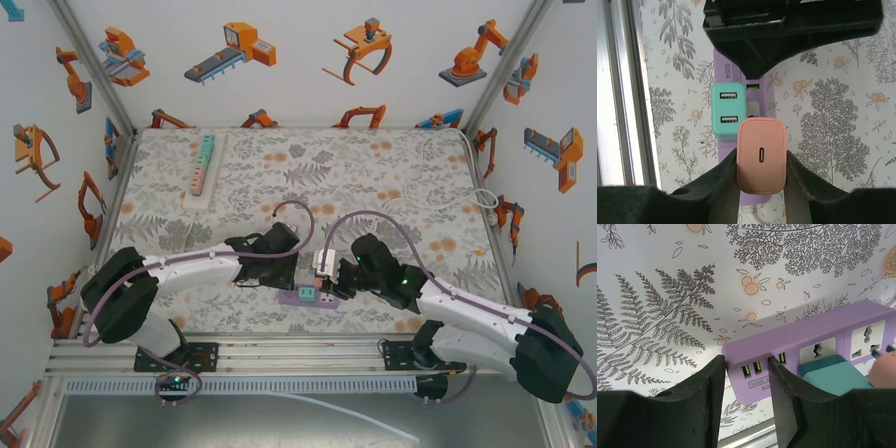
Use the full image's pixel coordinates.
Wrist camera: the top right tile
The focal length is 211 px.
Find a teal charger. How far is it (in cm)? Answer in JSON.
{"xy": [727, 112], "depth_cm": 15.3}
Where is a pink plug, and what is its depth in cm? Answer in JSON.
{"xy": [761, 144], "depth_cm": 11.3}
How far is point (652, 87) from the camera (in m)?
0.221
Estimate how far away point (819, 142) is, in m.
0.239
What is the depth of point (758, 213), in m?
0.224
